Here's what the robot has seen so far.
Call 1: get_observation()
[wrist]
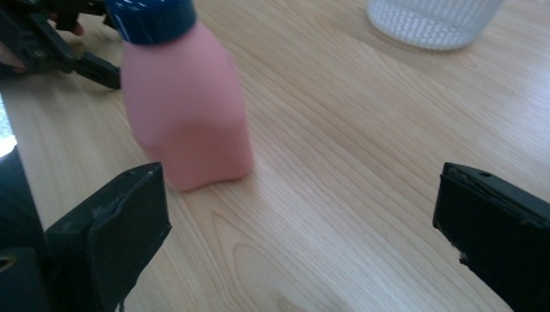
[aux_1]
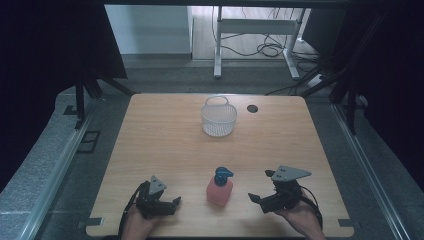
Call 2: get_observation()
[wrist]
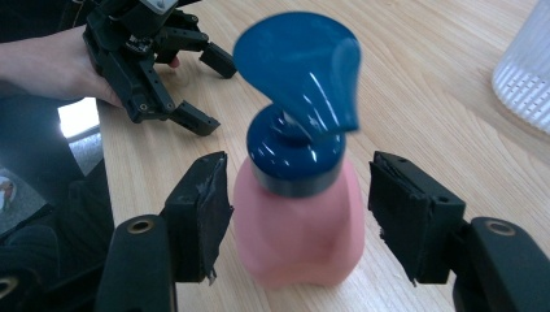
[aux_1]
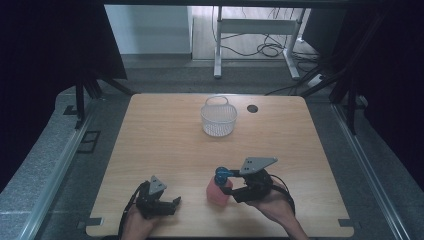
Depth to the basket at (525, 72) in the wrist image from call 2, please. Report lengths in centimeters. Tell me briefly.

Close to 24.1 cm.

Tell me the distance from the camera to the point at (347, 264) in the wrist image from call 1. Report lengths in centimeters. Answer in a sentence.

Its depth is about 17.7 cm.

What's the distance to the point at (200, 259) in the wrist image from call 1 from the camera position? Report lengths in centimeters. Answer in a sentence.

It's roughly 18.3 cm from the lens.

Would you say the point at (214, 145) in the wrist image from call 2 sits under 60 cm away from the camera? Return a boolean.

True

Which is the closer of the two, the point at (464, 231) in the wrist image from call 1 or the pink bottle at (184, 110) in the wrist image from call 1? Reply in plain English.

The point at (464, 231) in the wrist image from call 1, by the look of it.

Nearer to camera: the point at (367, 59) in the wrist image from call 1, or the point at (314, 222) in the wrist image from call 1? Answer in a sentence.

That would be the point at (314, 222) in the wrist image from call 1.

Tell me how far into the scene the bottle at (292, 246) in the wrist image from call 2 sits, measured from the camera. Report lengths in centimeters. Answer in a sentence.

Its depth is about 12.7 cm.

